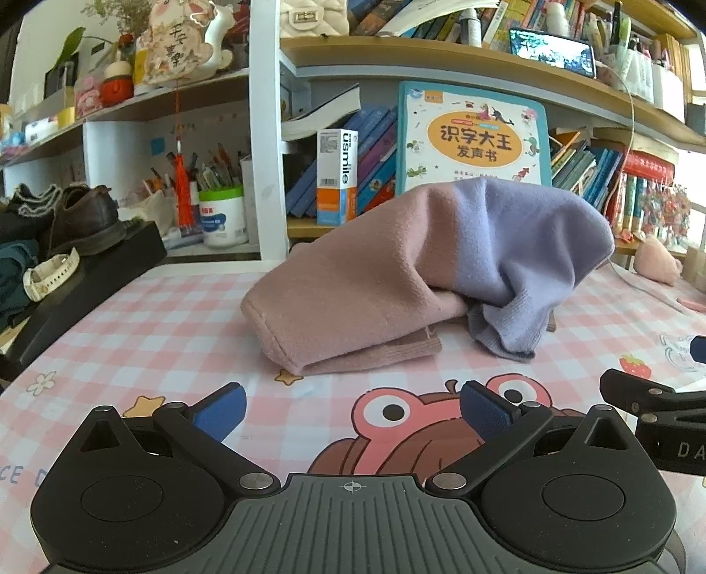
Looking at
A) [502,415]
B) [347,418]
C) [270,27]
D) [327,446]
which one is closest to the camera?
[502,415]

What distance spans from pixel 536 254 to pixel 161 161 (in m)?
0.82

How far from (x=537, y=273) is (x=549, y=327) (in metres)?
0.05

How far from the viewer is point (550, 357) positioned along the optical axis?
0.25m

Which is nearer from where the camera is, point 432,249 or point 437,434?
point 437,434

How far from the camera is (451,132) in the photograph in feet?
1.39

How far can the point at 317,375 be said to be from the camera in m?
0.23

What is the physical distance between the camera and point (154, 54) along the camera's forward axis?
33.1cm

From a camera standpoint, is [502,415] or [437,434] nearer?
[502,415]

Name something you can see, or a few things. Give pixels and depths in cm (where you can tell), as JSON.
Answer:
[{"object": "pink checked tablecloth", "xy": [168, 327], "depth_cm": 29.5}, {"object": "watch", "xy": [66, 261]}]

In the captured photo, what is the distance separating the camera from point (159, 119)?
0.63 metres

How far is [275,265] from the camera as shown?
1.496ft

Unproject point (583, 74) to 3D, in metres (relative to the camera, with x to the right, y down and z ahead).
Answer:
(0.375, -0.375, 0.338)

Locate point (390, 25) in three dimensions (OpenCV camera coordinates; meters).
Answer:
(0.047, -0.362, 0.313)

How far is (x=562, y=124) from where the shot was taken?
0.55m

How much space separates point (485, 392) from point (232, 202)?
501 millimetres

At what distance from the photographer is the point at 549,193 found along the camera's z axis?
0.26m

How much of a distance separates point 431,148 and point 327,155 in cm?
15.1
